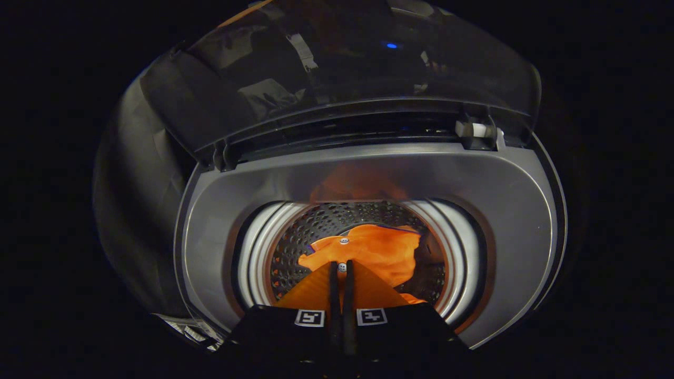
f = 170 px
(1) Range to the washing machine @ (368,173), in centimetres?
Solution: 12.0 centimetres, roughly.
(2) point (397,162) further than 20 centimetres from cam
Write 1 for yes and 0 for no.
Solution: 0
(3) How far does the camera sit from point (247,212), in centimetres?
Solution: Around 18.8 centimetres.
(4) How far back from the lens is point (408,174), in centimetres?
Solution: I'd say 11.3 centimetres.
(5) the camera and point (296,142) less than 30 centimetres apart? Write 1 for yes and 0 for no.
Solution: 1
